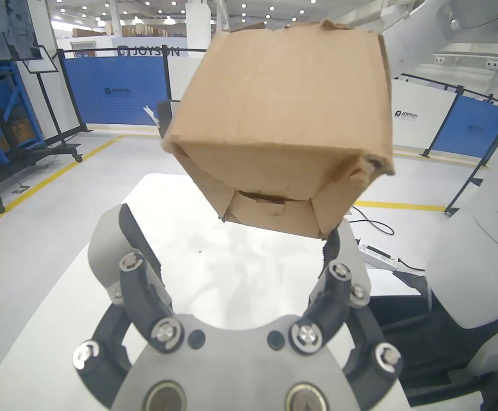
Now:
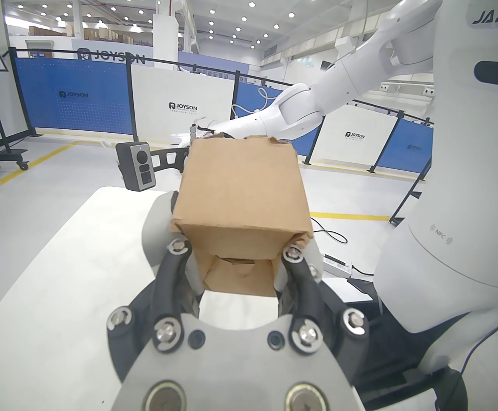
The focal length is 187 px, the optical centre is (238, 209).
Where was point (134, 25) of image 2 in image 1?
[168, 17]
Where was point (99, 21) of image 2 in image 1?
[135, 17]
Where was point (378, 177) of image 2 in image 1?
[433, 162]
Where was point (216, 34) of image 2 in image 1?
[249, 17]
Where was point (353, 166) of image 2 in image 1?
[404, 150]
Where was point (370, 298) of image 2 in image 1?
[418, 293]
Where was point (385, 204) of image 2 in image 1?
[440, 193]
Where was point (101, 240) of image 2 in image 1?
[150, 221]
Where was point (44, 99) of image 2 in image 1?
[92, 97]
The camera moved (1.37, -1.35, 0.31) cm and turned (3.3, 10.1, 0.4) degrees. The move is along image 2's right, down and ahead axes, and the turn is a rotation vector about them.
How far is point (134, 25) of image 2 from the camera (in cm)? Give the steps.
In image 1: (168, 17)
Lens distortion: too large to triangulate
Depth ≈ 420.0 cm
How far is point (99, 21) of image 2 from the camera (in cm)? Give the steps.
In image 1: (135, 17)
Lens distortion: too large to triangulate
Depth ≈ 380.8 cm
